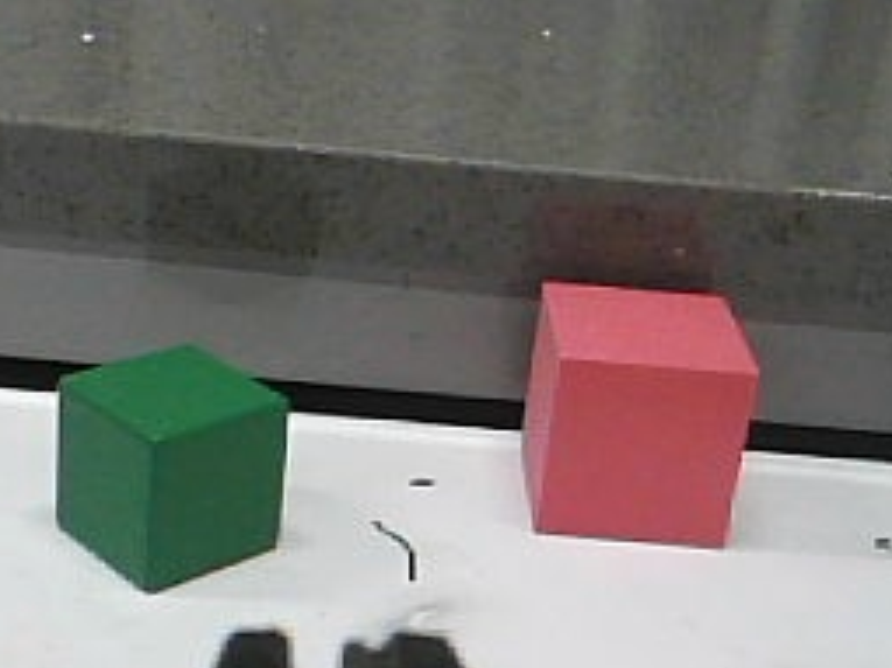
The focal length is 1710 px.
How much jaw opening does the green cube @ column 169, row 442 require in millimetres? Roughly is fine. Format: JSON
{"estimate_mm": 64}
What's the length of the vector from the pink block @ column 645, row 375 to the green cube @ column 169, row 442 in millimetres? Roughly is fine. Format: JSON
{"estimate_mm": 143}
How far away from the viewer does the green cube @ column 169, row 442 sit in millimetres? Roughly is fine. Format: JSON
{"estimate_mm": 462}
